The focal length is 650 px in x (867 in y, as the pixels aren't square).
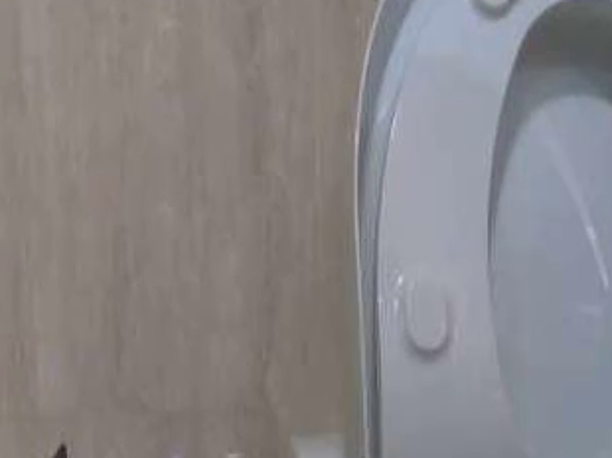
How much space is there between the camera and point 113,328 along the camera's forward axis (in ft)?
2.26

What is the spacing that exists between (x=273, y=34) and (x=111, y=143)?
21.1 centimetres

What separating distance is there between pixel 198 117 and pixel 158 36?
3.34 inches

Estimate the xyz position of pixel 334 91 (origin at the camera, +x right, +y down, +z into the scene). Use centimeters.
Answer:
(2.7, -11.7, 76.5)

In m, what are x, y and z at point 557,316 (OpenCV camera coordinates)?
(0.191, 0.053, 0.533)

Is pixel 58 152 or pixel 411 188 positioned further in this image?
pixel 58 152

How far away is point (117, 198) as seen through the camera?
70.4 centimetres

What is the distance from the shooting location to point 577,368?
0.53 metres

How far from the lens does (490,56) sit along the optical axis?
51.1cm

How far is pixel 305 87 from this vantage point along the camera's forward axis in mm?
759

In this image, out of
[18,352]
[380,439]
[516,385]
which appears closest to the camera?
[380,439]

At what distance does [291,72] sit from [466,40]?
0.28 meters

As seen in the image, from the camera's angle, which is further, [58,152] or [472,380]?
[58,152]

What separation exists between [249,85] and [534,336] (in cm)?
37.7

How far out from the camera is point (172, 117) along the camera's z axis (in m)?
0.73

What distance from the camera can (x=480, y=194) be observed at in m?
0.48

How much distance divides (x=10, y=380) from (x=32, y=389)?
0.03 metres

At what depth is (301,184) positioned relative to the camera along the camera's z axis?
748 millimetres

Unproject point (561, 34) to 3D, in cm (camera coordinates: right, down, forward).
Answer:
(19.6, -11.3, 55.2)

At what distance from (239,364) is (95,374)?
6.43 inches

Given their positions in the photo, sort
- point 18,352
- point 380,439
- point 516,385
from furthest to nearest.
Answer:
point 18,352 → point 516,385 → point 380,439

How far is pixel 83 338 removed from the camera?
0.68 metres

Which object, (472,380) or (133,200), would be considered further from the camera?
(133,200)
